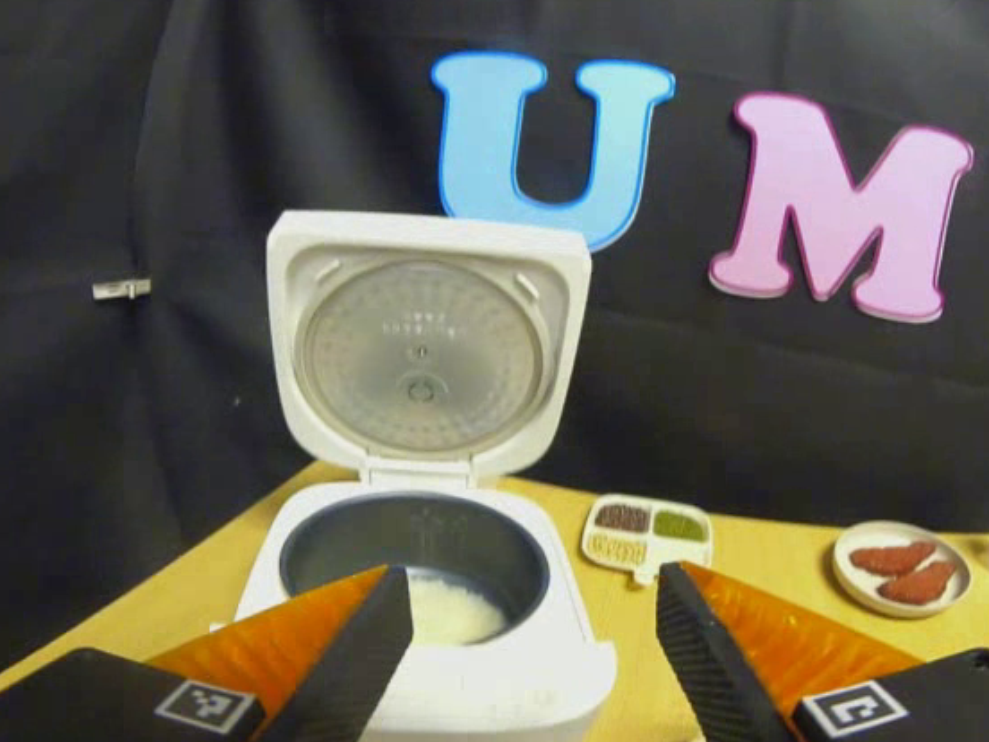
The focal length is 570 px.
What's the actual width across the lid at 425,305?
Around 23.6 cm across.
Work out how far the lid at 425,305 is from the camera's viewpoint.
That's 42.0 cm.
